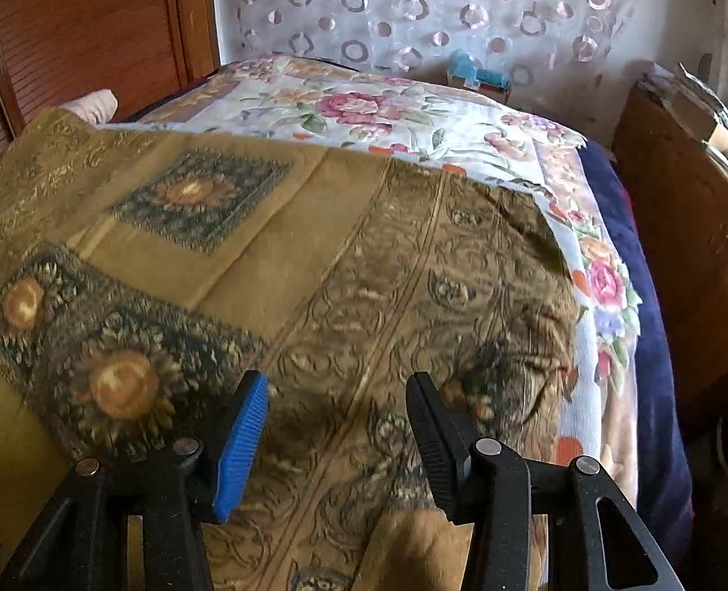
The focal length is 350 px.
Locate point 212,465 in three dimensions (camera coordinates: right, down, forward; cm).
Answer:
(-3.3, 3.8, 6.6)

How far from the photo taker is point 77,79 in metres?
0.566

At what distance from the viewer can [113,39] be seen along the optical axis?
61.6 cm

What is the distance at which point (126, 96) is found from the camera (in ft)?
2.564

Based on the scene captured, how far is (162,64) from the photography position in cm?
86.5

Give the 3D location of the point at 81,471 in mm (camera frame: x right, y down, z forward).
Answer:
(-64, 41, 54)

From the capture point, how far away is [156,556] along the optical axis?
0.038 m

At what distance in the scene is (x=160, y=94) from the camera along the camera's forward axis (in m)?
0.928

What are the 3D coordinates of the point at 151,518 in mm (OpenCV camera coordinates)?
(-38, 41, 46)

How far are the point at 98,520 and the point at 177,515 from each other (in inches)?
0.73

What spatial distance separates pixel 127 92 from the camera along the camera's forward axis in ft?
2.542

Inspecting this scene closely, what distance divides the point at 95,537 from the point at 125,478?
0.018 meters

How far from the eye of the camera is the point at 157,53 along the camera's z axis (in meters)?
0.819

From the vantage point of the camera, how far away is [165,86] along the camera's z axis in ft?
3.062
